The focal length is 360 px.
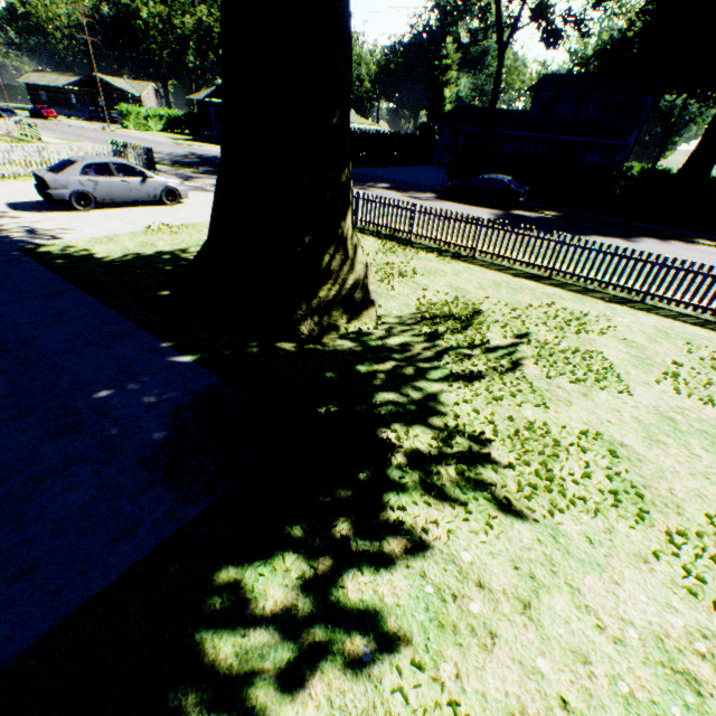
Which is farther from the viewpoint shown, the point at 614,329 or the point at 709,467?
the point at 614,329

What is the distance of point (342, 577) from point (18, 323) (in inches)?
278

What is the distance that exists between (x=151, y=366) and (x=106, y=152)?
19.9 meters

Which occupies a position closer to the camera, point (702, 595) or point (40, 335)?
point (702, 595)

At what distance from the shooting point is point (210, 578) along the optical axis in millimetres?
3152

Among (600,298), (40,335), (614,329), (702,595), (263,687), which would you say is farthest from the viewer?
(600,298)

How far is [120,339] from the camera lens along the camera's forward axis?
6168mm

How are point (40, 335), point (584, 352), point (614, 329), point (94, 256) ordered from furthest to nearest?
point (94, 256) → point (614, 329) → point (584, 352) → point (40, 335)

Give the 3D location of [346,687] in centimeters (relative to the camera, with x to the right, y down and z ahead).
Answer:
(-9, 242, 263)

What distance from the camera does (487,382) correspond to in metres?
6.07

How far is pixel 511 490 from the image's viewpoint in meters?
4.25

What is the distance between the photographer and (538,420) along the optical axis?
212 inches

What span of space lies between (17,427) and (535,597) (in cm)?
602

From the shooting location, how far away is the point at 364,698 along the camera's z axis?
2.58 m

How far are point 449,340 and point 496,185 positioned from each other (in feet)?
60.2

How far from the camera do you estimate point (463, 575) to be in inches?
133

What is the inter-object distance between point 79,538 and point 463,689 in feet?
11.6

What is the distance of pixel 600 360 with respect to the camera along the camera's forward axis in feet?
23.2

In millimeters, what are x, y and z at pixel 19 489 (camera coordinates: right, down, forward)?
(-3490, 1355, 3691)

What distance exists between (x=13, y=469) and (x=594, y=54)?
94524 mm

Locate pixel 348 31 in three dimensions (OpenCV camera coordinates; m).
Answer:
(-0.14, -4.65, 5.10)

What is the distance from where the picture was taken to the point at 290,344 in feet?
21.5
